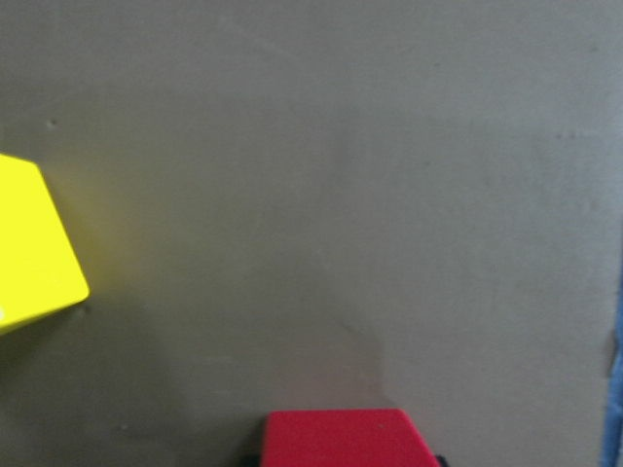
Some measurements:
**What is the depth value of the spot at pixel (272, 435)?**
About 13.7 cm.

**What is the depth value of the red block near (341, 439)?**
About 13.4 cm.

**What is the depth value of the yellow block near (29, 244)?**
About 12.7 cm.

